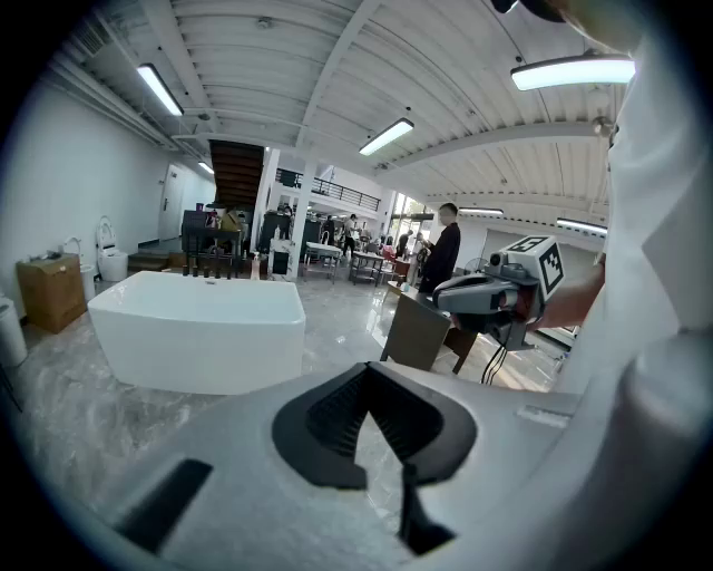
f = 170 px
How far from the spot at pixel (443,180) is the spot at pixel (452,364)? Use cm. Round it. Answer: 370
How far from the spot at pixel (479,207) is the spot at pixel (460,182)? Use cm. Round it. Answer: 85
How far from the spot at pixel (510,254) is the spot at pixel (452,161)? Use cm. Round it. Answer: 334
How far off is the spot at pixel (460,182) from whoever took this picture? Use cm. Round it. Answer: 306
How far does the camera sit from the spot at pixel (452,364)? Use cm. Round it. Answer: 177
